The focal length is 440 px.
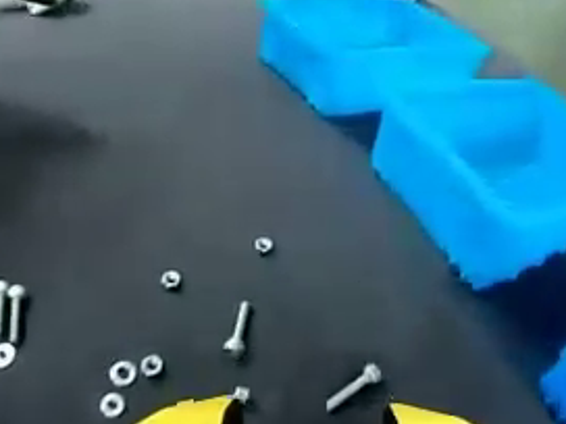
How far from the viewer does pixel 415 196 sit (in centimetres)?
22.9

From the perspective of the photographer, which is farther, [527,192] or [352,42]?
[352,42]

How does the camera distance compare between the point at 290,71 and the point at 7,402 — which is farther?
the point at 290,71

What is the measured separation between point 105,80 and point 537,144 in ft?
1.09

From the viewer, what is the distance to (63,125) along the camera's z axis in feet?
0.82

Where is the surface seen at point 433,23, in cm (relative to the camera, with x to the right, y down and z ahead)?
(13.8, -17.4, 36.2)

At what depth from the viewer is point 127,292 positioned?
0.18 metres

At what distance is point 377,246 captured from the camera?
0.21 meters

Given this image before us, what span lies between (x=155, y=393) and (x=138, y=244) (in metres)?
0.07

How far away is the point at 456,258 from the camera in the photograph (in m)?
0.21

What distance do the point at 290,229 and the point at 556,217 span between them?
128 millimetres

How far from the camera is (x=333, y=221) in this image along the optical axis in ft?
0.73

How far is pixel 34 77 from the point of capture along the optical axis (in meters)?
0.29

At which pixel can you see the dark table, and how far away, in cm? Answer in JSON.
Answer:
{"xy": [44, 183], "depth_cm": 21.4}

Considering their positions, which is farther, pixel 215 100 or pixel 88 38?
pixel 88 38

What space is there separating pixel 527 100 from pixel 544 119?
0.068 feet

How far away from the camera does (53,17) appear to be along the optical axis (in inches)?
14.95

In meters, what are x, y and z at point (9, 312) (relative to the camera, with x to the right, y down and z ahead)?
(-0.116, 0.043, 0.156)
